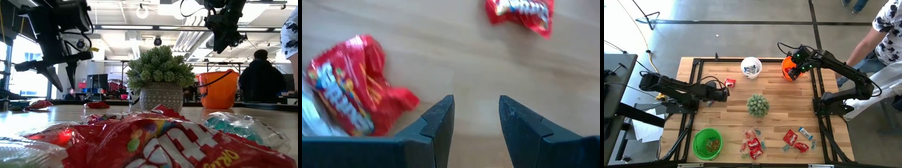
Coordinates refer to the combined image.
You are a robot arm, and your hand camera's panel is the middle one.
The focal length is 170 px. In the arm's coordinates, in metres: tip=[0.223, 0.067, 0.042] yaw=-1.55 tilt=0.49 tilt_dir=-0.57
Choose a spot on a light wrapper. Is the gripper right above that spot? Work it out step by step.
Light wrapper: pixel (302, 110)
Where the gripper would land: (456, 97)
Gap right in the image ≈ -0.114 m
Gap up in the image ≈ -0.005 m
Image right, in the arm's axes = (cos(yaw), sin(yaw)) = (cos(-1.55), sin(-1.55)) = (0.021, -1.000)
Image up, in the arm's axes = (-sin(yaw), cos(yaw)) = (1.000, 0.021)
Move = gap right × image right + gap up × image up = -0.114 × (0.021, -1.000) + (-0.005) × (1.000, 0.021) = (-0.007, 0.114) m
New position = tip + move = (0.223, 0.067) + (-0.007, 0.114) = (0.216, 0.181) m
Distance to move = √((-0.007)² + 0.114²) = 0.114 m
Lined up (within 0.02 m)? 0.114 ≥ 0.02, so no
